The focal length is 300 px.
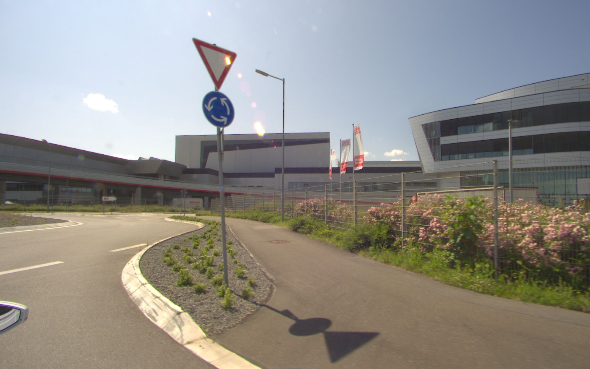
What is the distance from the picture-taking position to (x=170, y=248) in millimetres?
8153

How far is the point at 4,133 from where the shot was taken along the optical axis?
52.7 m

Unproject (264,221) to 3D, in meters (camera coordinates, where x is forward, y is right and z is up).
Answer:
(20.96, -2.18, -2.11)

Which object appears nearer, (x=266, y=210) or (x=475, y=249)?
(x=475, y=249)

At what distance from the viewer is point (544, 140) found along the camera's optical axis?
4427cm

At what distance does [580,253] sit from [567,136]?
52.1 meters

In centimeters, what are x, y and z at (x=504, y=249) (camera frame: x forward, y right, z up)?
(524, 364, -100)

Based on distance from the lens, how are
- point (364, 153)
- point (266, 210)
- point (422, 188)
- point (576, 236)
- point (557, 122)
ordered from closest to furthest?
point (576, 236), point (422, 188), point (266, 210), point (364, 153), point (557, 122)

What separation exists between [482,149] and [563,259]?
51802mm

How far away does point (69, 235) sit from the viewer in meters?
11.6

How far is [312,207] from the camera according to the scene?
14170 millimetres

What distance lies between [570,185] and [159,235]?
42.4ft

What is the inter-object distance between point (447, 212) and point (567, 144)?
50.6m

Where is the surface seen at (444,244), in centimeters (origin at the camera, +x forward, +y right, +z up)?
(648, 321, -112)

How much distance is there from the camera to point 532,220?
18.4 ft

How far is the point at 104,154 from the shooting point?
2943 inches

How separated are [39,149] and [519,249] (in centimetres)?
7753

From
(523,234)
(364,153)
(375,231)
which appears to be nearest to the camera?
(523,234)

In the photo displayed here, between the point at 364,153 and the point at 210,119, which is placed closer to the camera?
the point at 210,119

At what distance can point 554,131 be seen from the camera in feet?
143

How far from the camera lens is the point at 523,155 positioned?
45.6 metres

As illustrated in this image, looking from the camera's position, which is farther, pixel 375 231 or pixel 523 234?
pixel 375 231

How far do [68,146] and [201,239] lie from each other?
70.6m
